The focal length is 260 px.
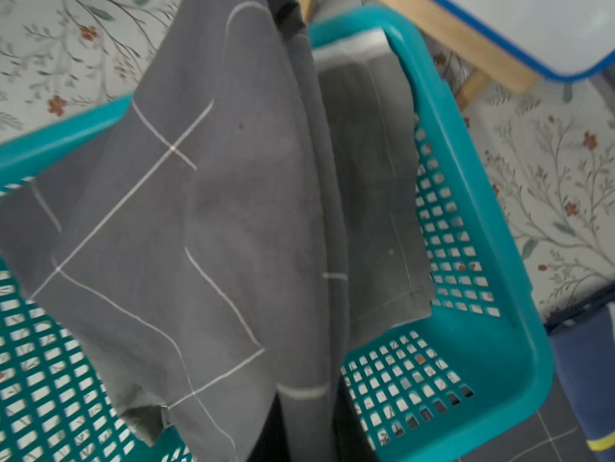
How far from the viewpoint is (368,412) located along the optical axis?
0.194 meters

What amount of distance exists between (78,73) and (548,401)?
1.787 ft

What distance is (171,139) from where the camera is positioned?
107 millimetres

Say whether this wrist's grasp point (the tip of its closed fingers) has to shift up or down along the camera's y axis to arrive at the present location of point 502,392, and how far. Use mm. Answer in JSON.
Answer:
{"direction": "down", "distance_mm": 48}

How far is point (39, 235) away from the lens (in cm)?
14.3

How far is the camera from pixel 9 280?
0.196 meters

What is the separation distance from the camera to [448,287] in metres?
0.207

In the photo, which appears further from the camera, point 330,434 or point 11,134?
point 11,134

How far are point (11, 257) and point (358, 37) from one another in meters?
0.230

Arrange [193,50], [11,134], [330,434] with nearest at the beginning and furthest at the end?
1. [330,434]
2. [193,50]
3. [11,134]

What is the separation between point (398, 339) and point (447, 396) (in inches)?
2.61

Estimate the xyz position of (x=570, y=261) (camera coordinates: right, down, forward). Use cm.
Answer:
(27.9, 3.1, 26.4)

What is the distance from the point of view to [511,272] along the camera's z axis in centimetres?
15.7

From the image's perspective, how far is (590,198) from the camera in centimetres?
26.7

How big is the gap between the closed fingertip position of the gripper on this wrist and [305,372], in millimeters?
32

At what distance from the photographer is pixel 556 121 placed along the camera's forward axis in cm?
27.0

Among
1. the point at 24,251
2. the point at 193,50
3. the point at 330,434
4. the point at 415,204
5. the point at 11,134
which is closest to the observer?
the point at 330,434

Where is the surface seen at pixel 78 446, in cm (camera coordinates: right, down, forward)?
(-16.8, 14.8, 19.8)

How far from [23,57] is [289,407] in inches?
15.63

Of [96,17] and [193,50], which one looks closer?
[193,50]

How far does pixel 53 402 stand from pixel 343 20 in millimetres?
319

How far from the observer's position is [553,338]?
9.47 inches

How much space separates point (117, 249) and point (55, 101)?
0.242 metres

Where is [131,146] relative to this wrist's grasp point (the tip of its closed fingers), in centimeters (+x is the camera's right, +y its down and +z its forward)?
(-8.1, -8.4, 2.0)

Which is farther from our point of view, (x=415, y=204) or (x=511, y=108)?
(x=511, y=108)

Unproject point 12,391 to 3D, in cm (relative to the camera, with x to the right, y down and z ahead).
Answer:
(-19.9, 10.1, 18.3)

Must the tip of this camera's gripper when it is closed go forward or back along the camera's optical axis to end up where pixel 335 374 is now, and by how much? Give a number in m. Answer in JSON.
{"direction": "back", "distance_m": 0.025}
